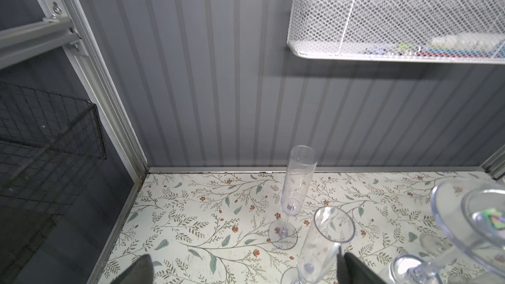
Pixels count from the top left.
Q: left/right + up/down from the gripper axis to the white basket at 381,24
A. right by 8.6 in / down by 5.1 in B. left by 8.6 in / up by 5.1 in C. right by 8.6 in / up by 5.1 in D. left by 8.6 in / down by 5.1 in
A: C. right by 8.6 in / up by 5.1 in
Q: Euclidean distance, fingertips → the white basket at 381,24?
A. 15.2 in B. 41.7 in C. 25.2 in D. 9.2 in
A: A. 15.2 in
